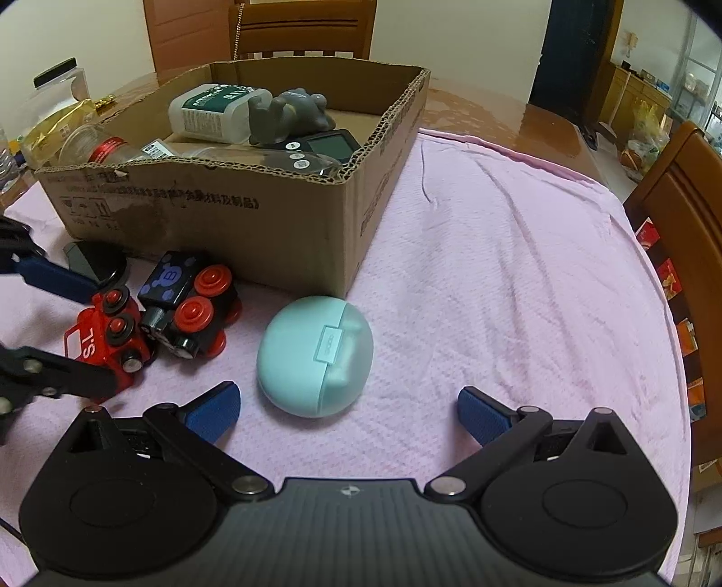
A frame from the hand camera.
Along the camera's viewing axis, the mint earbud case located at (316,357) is one hundred thirty-eight millimetres out.
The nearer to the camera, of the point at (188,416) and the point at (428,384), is the point at (188,416).
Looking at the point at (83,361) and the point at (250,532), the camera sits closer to the point at (250,532).
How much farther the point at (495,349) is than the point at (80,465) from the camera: one hundred thirteen millimetres.
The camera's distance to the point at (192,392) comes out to one hundred forty-eight millimetres.
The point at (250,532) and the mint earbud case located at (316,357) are ninety-six millimetres apart.
